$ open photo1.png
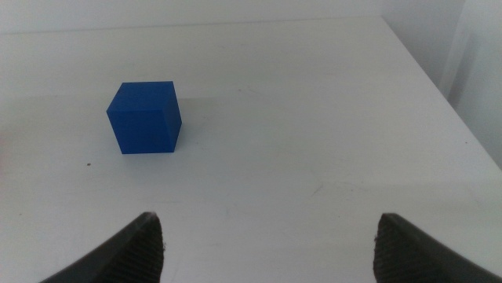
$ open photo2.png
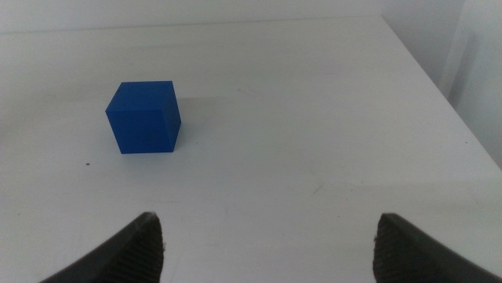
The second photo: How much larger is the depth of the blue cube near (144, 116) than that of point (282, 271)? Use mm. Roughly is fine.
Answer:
approx. 72 mm
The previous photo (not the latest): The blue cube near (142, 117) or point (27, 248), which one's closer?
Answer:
point (27, 248)
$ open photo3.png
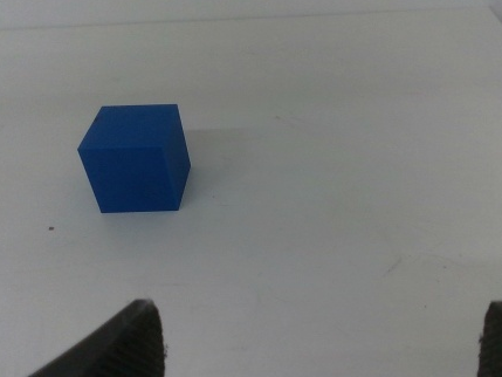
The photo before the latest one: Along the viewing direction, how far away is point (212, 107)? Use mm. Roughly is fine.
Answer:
approx. 408 mm
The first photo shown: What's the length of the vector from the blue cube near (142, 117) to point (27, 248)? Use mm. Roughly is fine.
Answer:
approx. 136 mm
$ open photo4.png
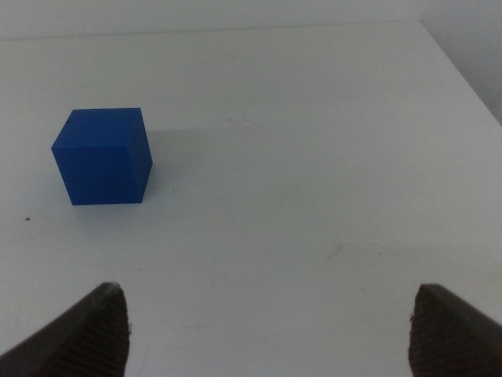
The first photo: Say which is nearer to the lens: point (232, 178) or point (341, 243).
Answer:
point (341, 243)
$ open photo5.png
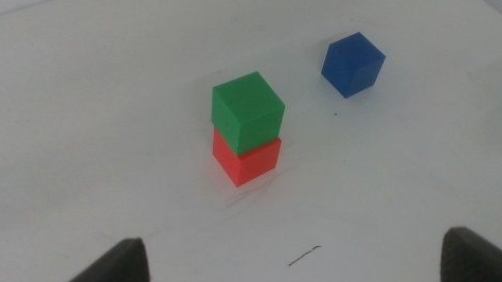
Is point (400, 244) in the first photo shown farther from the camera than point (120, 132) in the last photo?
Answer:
no
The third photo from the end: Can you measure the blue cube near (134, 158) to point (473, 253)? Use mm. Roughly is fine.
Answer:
approx. 209 mm
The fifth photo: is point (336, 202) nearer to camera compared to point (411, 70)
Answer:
yes
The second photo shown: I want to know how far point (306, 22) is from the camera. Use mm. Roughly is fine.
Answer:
approx. 586 mm
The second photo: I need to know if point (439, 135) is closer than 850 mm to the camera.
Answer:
yes
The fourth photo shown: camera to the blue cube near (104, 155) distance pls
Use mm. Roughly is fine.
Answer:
approx. 318 mm
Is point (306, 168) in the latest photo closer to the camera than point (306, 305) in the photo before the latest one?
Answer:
no
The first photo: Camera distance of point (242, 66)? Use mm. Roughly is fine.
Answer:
approx. 483 mm
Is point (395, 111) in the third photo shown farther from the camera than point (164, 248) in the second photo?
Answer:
yes
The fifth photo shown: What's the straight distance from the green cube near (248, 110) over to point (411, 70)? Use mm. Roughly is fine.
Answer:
approx. 312 mm
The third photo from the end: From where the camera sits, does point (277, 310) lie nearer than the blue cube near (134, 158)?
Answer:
yes
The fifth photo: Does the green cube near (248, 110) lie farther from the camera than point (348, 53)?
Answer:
no
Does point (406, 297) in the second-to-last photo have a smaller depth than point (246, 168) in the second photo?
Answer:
yes
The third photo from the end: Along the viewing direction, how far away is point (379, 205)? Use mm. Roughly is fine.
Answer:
approx. 339 mm
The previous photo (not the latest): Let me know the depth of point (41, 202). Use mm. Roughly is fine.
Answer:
approx. 353 mm
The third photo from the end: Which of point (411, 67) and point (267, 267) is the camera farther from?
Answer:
point (411, 67)
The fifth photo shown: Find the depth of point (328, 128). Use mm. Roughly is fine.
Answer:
approx. 579 mm
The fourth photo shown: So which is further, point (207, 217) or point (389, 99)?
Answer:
point (389, 99)
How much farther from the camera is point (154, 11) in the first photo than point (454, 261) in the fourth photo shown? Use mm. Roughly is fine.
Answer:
290 mm
